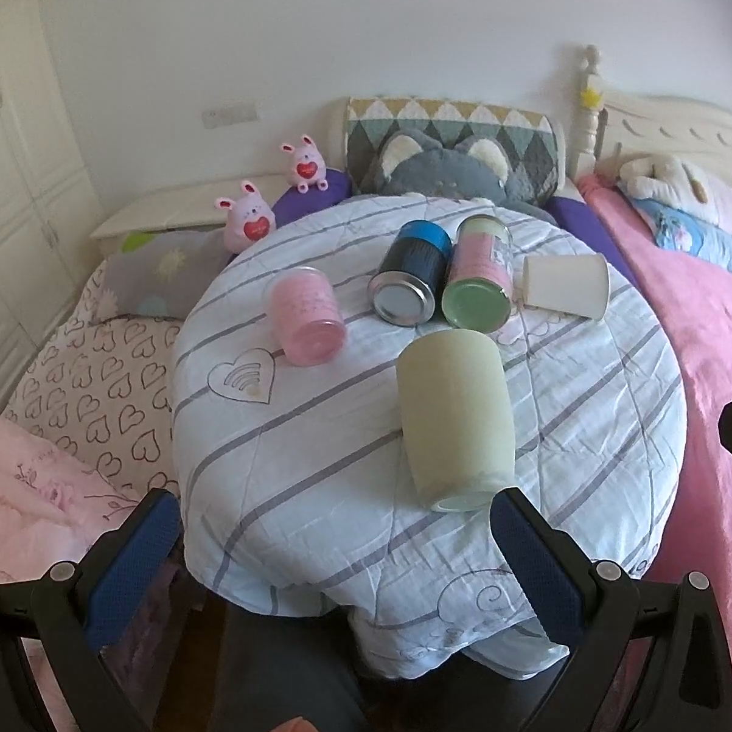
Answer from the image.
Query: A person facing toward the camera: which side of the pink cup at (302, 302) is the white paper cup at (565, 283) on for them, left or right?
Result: left
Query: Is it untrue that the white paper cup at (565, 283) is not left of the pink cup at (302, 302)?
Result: no
